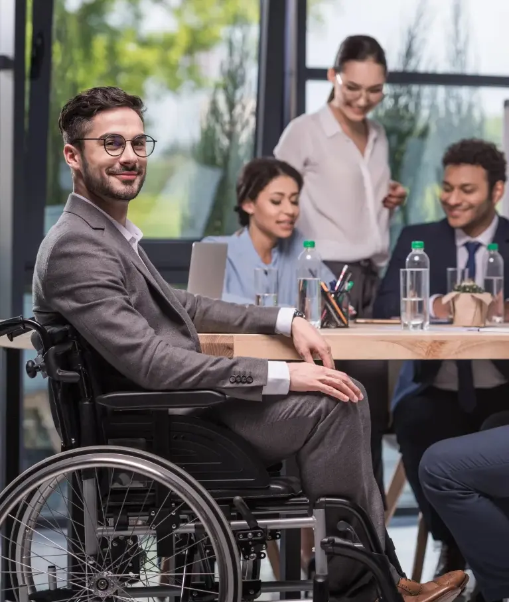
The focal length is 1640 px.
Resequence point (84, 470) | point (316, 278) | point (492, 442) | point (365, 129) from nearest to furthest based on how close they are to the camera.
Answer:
point (84, 470)
point (492, 442)
point (316, 278)
point (365, 129)

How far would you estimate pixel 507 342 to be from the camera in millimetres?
4013

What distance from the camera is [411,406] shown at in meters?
5.61

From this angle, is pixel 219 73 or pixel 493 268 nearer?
pixel 493 268

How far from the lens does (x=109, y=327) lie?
321 cm

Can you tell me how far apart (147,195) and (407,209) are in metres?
1.30

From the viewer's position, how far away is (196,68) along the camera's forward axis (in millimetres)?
8012

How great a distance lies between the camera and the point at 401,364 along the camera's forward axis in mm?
6415

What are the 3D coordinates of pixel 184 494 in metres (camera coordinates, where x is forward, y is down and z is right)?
(3.12, 0.37, -0.13)

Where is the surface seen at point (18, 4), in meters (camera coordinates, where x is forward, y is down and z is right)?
(7.42, -1.34, -1.06)

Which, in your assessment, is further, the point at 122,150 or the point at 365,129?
the point at 365,129

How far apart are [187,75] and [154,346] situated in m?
4.90

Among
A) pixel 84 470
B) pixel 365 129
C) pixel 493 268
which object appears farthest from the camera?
pixel 365 129

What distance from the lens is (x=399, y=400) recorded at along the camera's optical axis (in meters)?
5.73

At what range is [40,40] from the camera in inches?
298

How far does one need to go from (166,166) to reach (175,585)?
5011mm

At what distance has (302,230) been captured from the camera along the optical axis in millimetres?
7020

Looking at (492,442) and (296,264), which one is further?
(296,264)

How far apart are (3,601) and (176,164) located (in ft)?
15.5

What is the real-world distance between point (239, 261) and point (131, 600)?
10.5 feet

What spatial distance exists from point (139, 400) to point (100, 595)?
0.39 metres

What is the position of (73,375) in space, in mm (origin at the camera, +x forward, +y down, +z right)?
(3163, 144, -347)

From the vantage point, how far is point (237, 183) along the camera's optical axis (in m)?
6.76
